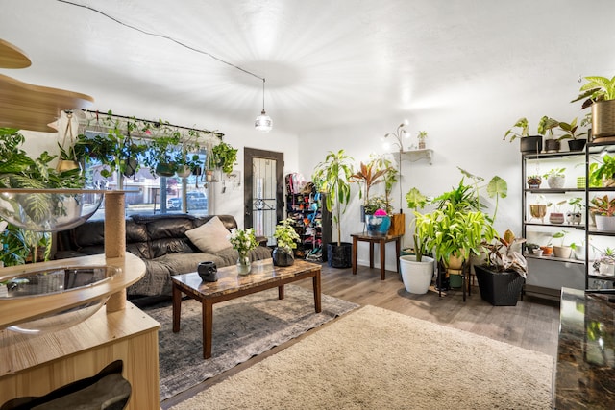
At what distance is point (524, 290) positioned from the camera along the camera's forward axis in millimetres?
3426

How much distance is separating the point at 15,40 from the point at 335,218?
420 centimetres

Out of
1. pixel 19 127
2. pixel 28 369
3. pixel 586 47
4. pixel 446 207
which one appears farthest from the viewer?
pixel 446 207

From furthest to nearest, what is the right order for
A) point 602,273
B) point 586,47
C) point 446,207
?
point 446,207 > point 602,273 > point 586,47

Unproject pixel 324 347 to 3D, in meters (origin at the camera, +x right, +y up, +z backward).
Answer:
(0.13, -1.09, -2.36)

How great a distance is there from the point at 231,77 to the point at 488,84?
274 cm

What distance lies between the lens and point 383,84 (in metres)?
3.35

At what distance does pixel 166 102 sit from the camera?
4.03m

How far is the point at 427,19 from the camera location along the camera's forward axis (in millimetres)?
2102

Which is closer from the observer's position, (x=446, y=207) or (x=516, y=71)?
(x=516, y=71)

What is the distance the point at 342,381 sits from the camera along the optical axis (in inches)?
76.8

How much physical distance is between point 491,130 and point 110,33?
4113 mm

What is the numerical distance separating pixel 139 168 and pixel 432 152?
12.9ft

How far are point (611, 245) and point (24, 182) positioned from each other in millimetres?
4847

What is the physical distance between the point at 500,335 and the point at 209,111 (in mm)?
4284

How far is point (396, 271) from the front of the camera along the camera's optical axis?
187 inches

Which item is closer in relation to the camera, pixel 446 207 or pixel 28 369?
pixel 28 369

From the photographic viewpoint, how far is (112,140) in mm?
3621

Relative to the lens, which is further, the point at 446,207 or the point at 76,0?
the point at 446,207

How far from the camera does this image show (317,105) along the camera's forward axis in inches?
165

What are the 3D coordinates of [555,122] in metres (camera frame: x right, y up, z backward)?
(2.51, 0.84, -3.13)

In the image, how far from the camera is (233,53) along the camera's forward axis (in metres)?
2.62

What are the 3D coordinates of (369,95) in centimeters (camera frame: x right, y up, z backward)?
(75, 133, -375)
